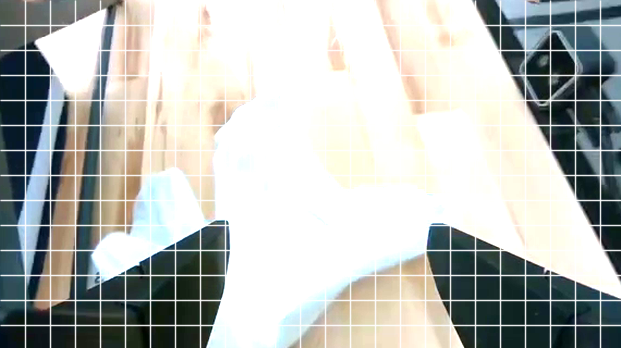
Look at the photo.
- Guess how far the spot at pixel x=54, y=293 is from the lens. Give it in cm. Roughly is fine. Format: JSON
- {"answer_cm": 23}
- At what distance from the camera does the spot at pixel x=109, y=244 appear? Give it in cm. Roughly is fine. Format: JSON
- {"answer_cm": 21}
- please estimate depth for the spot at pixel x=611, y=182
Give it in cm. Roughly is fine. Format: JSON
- {"answer_cm": 24}
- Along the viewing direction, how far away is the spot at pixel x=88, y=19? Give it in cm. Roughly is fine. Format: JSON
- {"answer_cm": 36}
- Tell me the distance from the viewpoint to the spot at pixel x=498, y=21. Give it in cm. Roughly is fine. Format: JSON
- {"answer_cm": 34}
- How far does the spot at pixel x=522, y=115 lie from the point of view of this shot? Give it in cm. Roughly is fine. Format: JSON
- {"answer_cm": 29}
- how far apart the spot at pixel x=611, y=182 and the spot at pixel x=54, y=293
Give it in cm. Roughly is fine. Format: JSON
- {"answer_cm": 38}
